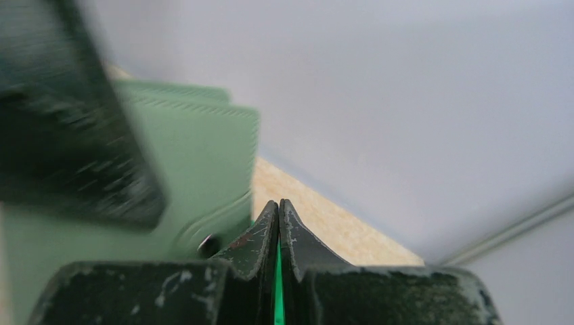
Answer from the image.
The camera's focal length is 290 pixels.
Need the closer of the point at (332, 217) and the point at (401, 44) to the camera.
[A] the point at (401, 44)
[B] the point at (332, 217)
A
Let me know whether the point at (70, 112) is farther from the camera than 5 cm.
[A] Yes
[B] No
A
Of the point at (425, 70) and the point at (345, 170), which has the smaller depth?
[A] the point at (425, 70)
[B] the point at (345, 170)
A
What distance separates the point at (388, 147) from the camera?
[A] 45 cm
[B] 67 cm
B
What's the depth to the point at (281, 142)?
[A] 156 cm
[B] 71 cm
B
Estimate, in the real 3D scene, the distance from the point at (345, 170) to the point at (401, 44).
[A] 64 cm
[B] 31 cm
B
